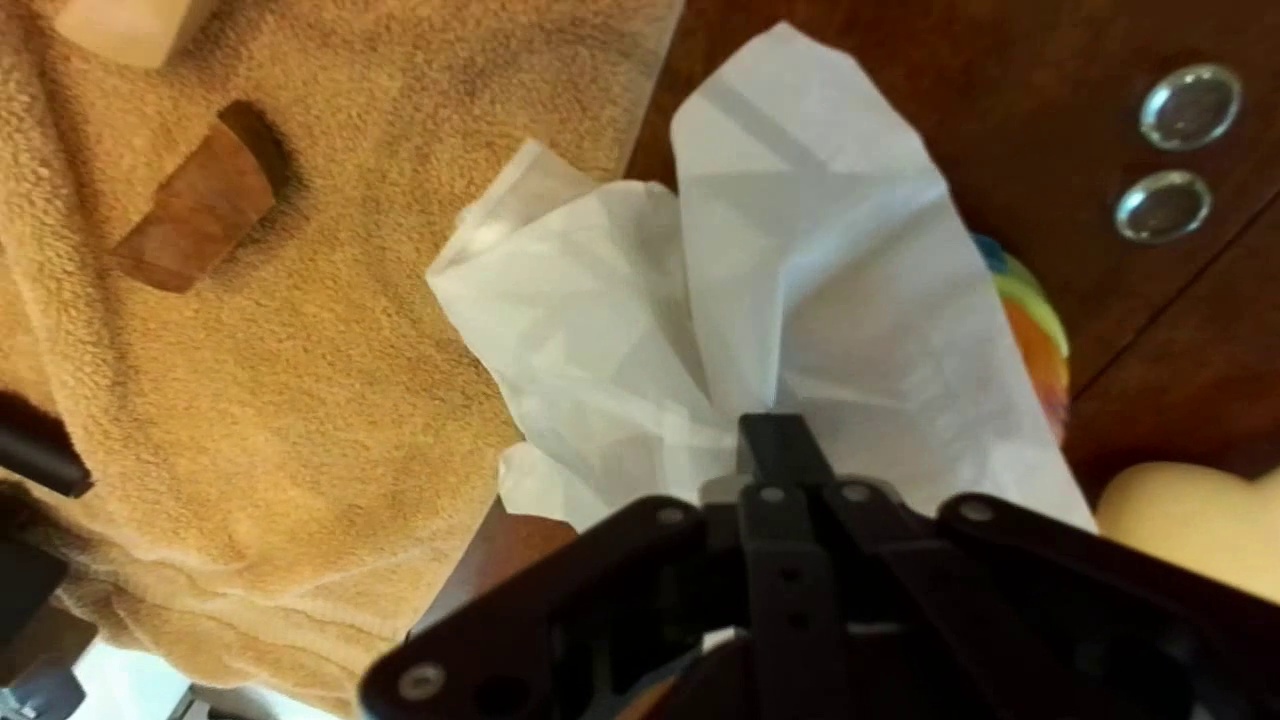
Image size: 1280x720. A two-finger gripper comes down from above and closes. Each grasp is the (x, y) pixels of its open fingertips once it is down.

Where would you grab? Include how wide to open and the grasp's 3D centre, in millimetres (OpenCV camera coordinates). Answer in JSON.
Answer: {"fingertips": [[240, 525], [356, 593]], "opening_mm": 65, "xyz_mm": [-165, 95, 355]}

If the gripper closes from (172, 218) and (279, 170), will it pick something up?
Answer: No

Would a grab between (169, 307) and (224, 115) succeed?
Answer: No

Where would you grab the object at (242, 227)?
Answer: [[151, 136], [290, 249]]

